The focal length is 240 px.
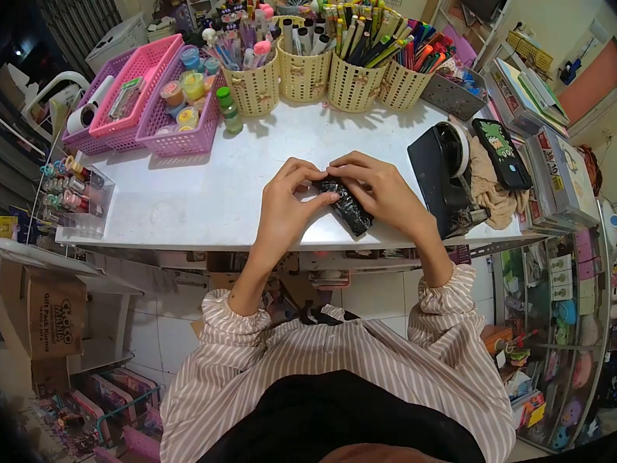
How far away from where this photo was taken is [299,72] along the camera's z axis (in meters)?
0.291

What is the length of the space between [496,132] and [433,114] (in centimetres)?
13.5

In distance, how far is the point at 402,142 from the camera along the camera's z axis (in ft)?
1.148

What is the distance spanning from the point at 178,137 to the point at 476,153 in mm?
469

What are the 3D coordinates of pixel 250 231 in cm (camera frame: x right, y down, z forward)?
(-7.6, 0.0, 30.8)

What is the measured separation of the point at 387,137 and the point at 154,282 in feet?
2.802

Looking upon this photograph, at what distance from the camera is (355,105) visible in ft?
1.135

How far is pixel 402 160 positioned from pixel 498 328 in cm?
184.9

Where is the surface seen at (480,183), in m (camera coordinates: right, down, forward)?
(0.284, -0.078, 0.312)

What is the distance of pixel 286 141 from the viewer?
0.343 metres

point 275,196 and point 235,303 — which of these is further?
point 235,303

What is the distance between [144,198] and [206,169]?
4.56 inches

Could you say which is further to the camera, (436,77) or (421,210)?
(436,77)

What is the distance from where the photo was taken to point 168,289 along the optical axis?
826 mm

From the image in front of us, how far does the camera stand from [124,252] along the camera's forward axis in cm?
60.3

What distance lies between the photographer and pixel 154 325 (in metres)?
1.178

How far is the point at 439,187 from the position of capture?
28.9 centimetres

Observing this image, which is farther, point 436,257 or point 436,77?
point 436,77

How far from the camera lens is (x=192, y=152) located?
1.056 ft

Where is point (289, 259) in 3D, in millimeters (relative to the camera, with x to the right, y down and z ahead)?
(-52, 75, 644)

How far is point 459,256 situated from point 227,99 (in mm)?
905
